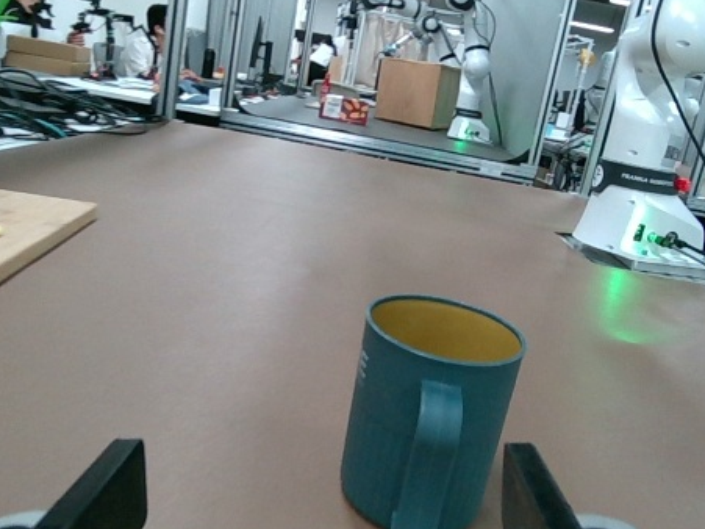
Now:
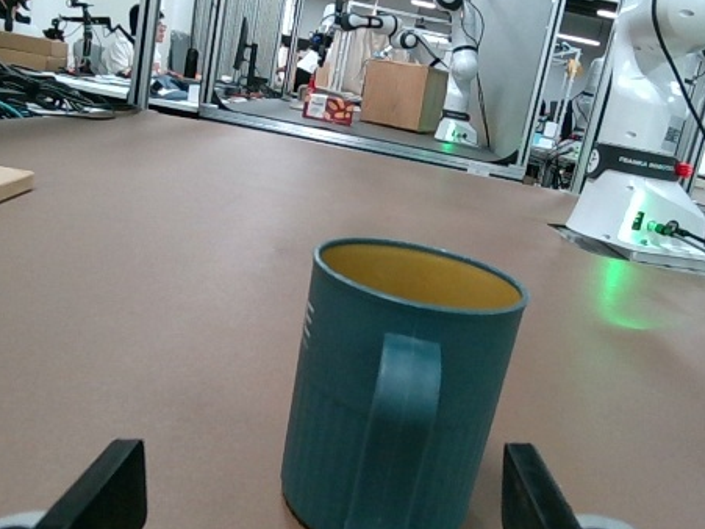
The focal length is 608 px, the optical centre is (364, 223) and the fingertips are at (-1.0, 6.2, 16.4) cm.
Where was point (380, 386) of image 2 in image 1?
[420, 422]
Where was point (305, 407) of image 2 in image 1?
[361, 430]
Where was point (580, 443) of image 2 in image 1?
[572, 445]
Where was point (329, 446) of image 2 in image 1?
[380, 459]
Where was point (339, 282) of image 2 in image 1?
[388, 342]
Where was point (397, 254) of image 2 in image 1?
[427, 307]
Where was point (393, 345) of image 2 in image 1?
[428, 389]
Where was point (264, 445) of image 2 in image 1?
[325, 453]
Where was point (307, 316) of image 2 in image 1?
[361, 361]
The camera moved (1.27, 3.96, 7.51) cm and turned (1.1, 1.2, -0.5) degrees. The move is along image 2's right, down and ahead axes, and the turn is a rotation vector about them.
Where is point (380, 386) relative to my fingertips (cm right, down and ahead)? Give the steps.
Same point in image 1: (420, 422)
Lens distortion: small
Without the rotation = (420, 422) rotated by (-1.1, -1.2, 0.5) degrees = (406, 435)
Shift in y = 435 - 386 = 49 px
Pixels from centre = 435 - 223 = 212 px
Depth = (focal length * move down - pixels from centre * move ahead) / shift = (608 * 3.96 - 212 * 7.51) / 49 = (2407.68 - 1592.12) / 49 = 815.56 / 49 = 16.6 cm
Right of the camera = (x - centre x) * depth / focal length = (380 - 364) * 16.6 / 608 = 0.4 cm
Down from the camera = (y - centre y) * depth / focal length = (386 - 223) * 16.6 / 608 = 4.5 cm
Offset = (right, down, depth) - fingertips = (0.4, 4.5, 16.6) - (-1.0, 6.2, 16.4) = (1.4, -1.7, 0.2) cm
If I closed now, would that point be between the fingertips? maybe
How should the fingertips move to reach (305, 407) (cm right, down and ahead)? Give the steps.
Same point in image 1: (361, 430)
Lens distortion: small
Without the rotation = (361, 430) rotated by (-1.1, -1.2, 0.5) degrees = (346, 443)
Shift in x = 346 - 305 = 41 px
Pixels from centre = 346 - 364 = -18 px
Depth = (focal length * move right - pixels from centre * move ahead) / shift = (608 * 1.27 - (-18) * 7.51) / 41 = (772.16 - (-135.18)) / 41 = 907.34 / 41 = 22.1 cm
Right of the camera = (x - centre x) * depth / focal length = (305 - 364) * 22.1 / 608 = -2.1 cm
Down from the camera = (y - centre y) * depth / focal length = (407 - 223) * 22.1 / 608 = 6.7 cm
Offset = (right, down, depth) - fingertips = (-2.1, 6.7, 22.1) - (-1.0, 6.2, 16.4) = (-1.1, 0.5, 5.7) cm
If I closed now, would that point be between the fingertips? no
